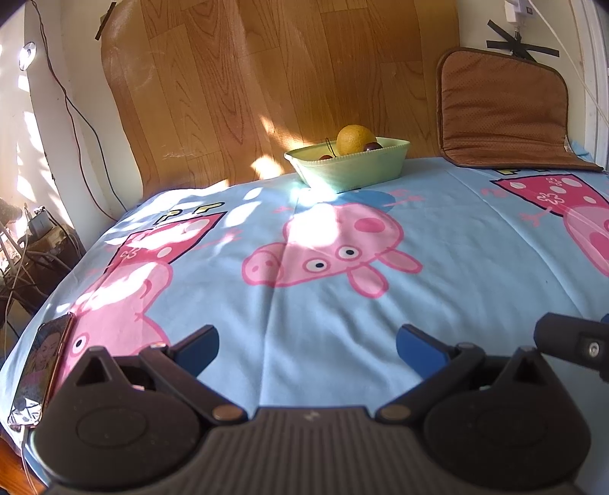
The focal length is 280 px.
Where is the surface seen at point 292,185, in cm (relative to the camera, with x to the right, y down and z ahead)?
(-3.1, -12.3, 44.8)

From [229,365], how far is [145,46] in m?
0.654

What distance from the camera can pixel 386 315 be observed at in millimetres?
189

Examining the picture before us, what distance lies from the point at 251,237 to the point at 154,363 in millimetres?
250

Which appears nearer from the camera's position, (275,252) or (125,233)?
(275,252)

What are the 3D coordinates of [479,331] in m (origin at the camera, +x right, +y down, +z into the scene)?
(0.110, 0.045, 0.159)

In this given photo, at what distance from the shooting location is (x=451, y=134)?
0.492 meters

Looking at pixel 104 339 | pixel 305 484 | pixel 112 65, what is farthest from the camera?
pixel 112 65

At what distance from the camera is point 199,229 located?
382 mm

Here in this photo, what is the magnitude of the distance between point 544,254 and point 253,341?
25.9cm

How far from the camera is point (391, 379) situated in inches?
5.83

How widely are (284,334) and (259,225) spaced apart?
18.7cm

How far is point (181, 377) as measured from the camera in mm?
75

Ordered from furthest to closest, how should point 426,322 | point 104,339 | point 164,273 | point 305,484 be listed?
point 164,273, point 104,339, point 426,322, point 305,484

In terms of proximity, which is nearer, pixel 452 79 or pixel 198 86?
pixel 452 79

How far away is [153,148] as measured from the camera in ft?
1.833

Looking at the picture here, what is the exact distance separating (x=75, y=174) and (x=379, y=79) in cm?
74.8

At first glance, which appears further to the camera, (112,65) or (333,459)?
(112,65)

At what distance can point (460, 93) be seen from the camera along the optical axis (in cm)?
43.7

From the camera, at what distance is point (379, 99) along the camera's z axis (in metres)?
0.484

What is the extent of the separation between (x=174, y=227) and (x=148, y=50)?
1.387ft

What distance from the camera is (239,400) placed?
155 millimetres

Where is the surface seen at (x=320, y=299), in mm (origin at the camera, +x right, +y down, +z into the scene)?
(7, 29, 214)
